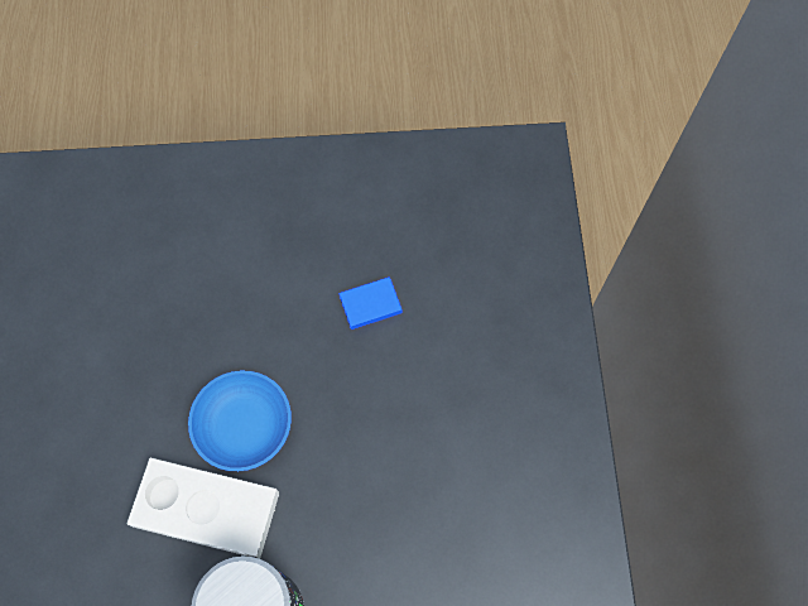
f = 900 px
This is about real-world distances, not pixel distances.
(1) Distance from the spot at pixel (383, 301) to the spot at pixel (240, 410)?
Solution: 6.7 inches
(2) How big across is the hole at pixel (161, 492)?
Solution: 1.2 inches
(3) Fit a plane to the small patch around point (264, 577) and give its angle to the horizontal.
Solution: 2 degrees
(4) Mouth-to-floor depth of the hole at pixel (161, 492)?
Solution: 0.7 inches
